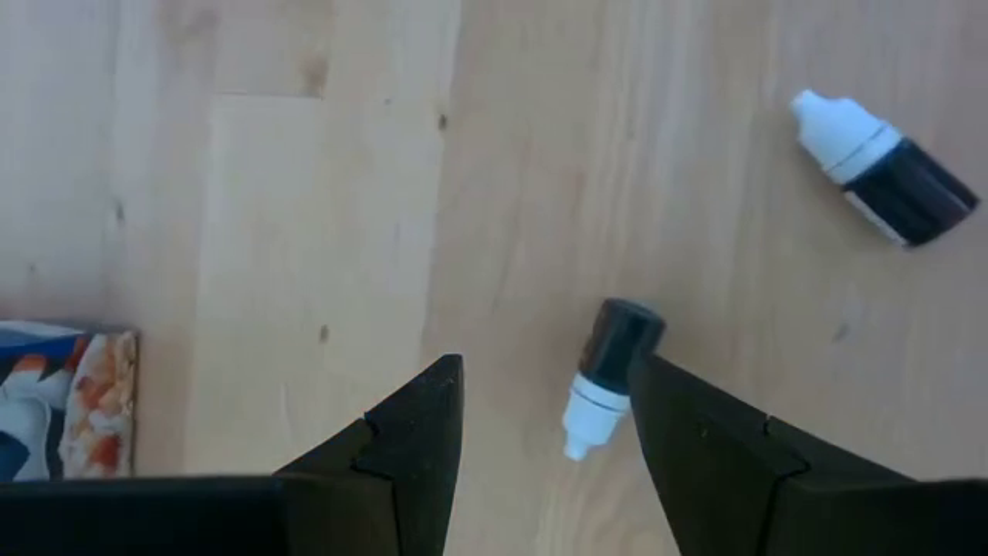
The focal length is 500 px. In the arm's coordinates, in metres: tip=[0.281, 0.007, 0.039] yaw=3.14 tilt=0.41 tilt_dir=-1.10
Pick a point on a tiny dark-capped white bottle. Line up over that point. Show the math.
Tiny dark-capped white bottle: at (607, 376)
Spot straight below the gripper: (561, 345)
Error right in the image ≈ 0.014 m
Error up in the image ≈ -0.007 m
Image right, in the arm's axes = (cos(yaw), sin(yaw)) = (cos(3.14), sin(3.14)) = (-1.000, 0.002)
Image up, in the arm's axes = (-sin(yaw), cos(yaw)) = (-0.002, -1.000)
Move = error right × image right + error up × image up = 0.014 × (-1.000, 0.002) + (-0.007) × (-0.002, -1.000) = (-0.014, 0.007) m
Target = tip + move = (0.281, 0.007) + (-0.014, 0.007) = (0.267, 0.014) m
Length of the move = √((-0.014)² + 0.007²) = 0.016 m
Lined up before moving (within 0.02 m)? 0.016 < 0.02, so yes
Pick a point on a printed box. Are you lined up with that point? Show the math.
Printed box: at (62, 397)
Spot straight below the gripper: (561, 345)
Error right in the image ≈ -0.168 m
Error up in the image ≈ -0.018 m
Image right, in the arm's axes = (cos(yaw), sin(yaw)) = (cos(3.14), sin(3.14)) = (-1.000, 0.002)
Image up, in the arm's axes = (-sin(yaw), cos(yaw)) = (-0.002, -1.000)
Move = error right × image right + error up × image up = -0.168 × (-1.000, 0.002) + (-0.018) × (-0.002, -1.000) = (0.168, 0.018) m
Target = tip + move = (0.281, 0.007) + (0.168, 0.018) = (0.449, 0.025) m
Length of the move = √(0.168² + 0.018²) = 0.169 m
Lined up (within 0.02 m)? 0.169 ≥ 0.02, so no
